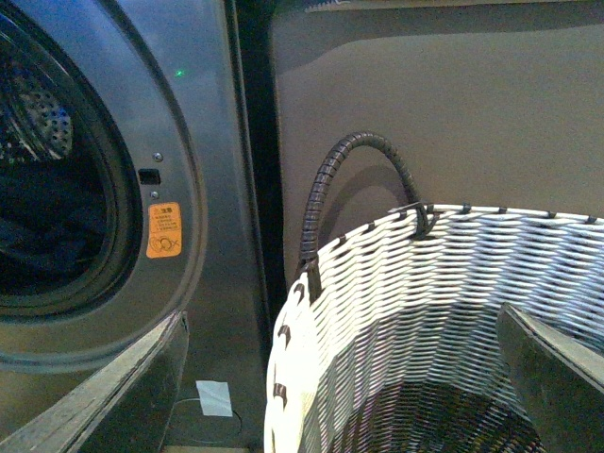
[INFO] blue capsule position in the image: Not visible.
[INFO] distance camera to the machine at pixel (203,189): 34.1 cm.
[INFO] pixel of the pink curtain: No pink curtain visible.
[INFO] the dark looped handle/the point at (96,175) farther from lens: The point at (96,175).
